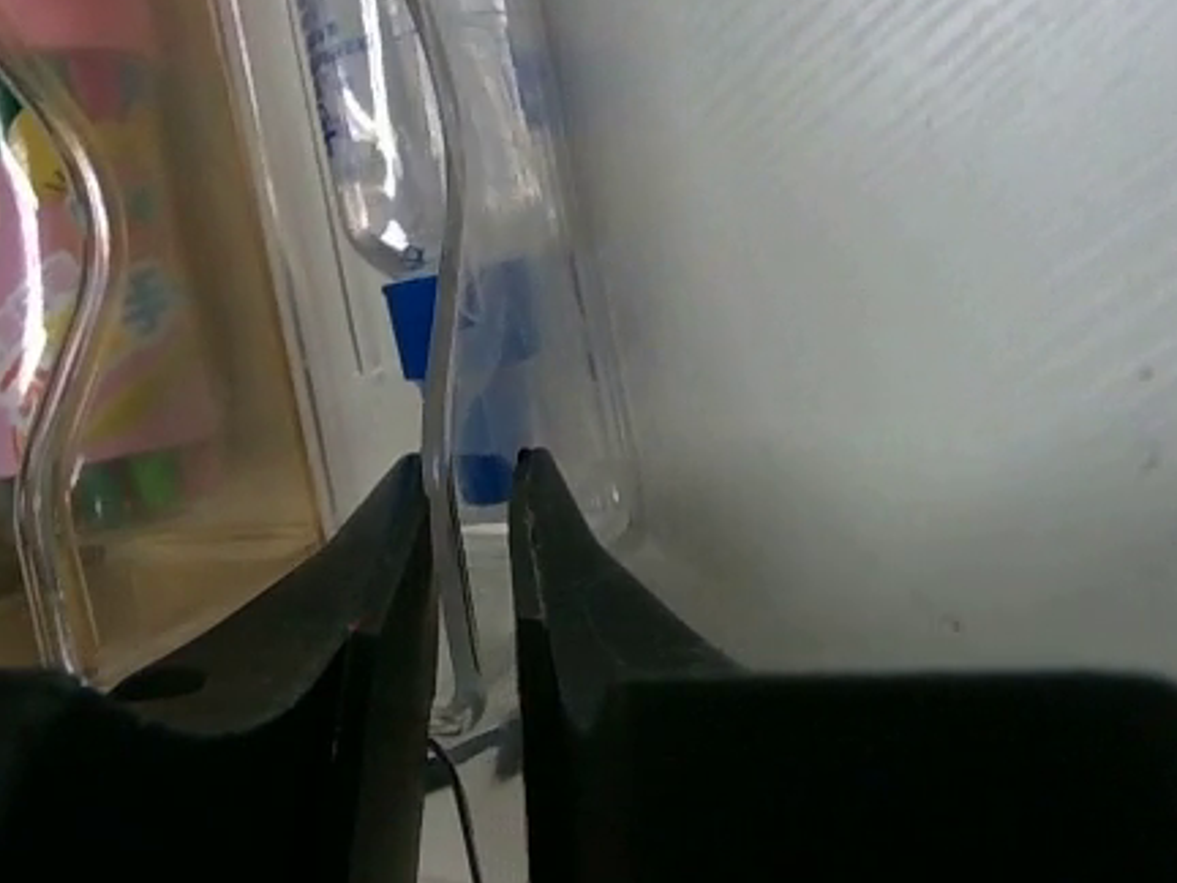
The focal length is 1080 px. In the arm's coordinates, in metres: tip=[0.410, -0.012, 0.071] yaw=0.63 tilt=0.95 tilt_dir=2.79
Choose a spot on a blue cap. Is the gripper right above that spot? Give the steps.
Blue cap: at (415, 328)
Spot straight below the gripper: (641, 420)
Offset right in the picture ≈ -0.019 m
Offset up in the picture ≈ 0.018 m
Picture right, in the arm's axes = (cos(yaw), sin(yaw)) = (cos(0.63), sin(0.63)) = (0.808, 0.589)
Picture up, in the arm's axes = (-sin(yaw), cos(yaw)) = (-0.589, 0.808)
Move = offset right × picture right + offset up × picture up = -0.019 × (0.808, 0.589) + 0.018 × (-0.589, 0.808) = (-0.026, 0.003) m
New position = tip + move = (0.410, -0.012) + (-0.026, 0.003) = (0.384, -0.009) m
Distance to move = √((-0.026)² + 0.003²) = 0.026 m
Lined up (within 0.02 m)? 0.026 ≥ 0.02, so no
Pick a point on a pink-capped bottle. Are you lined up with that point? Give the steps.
Pink-capped bottle: at (50, 219)
Spot straight below the gripper: (641, 420)
Offset right in the picture ≈ -0.088 m
Offset up in the picture ≈ 0.035 m
Picture right, in the arm's axes = (cos(yaw), sin(yaw)) = (cos(0.63), sin(0.63)) = (0.808, 0.589)
Picture up, in the arm's axes = (-sin(yaw), cos(yaw)) = (-0.589, 0.808)
Move = offset right × picture right + offset up × picture up = -0.088 × (0.808, 0.589) + 0.035 × (-0.589, 0.808) = (-0.092, -0.024) m
New position = tip + move = (0.410, -0.012) + (-0.092, -0.024) = (0.318, -0.036) m
Distance to move = √((-0.092)² + (-0.024)²) = 0.095 m
Lined up (within 0.02 m)? 0.095 ≥ 0.02, so no
